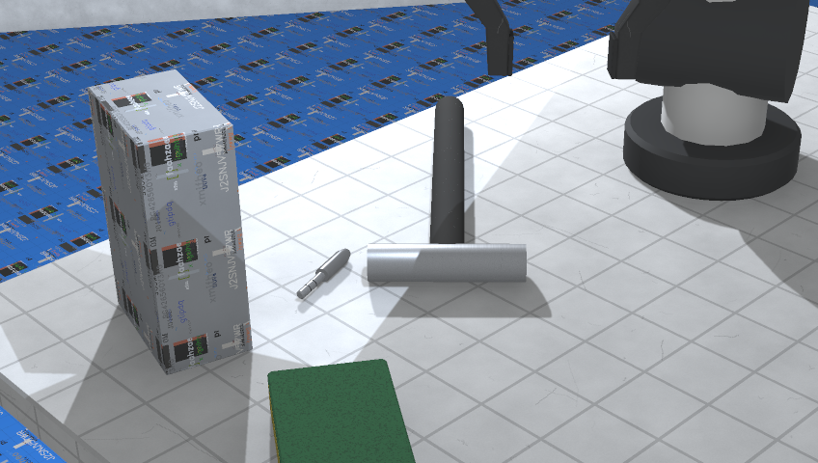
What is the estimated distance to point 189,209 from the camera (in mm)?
826

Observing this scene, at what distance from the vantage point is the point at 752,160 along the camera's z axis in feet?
3.432

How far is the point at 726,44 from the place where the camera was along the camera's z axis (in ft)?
3.320

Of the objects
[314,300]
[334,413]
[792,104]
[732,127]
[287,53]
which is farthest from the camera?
[287,53]

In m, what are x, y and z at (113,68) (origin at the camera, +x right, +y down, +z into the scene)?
(-0.777, -0.427, 3.614)

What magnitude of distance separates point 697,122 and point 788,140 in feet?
0.245

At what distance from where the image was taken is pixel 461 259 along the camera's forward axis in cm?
94.8

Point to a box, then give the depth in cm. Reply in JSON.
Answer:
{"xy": [173, 218], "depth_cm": 82.3}

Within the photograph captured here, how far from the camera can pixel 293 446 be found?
761 mm

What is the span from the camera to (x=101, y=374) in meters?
0.873

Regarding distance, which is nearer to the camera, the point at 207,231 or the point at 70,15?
the point at 207,231

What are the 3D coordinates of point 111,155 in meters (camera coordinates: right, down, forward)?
(-0.185, -0.047, 0.855)

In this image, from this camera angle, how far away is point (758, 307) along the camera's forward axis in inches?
36.53

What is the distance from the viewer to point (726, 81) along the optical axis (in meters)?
1.033

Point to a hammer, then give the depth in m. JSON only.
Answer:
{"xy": [447, 224], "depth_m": 0.984}

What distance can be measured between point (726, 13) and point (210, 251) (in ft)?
1.400

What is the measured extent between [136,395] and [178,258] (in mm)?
91

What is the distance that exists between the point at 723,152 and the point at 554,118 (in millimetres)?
189

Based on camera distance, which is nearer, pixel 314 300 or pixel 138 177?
pixel 138 177
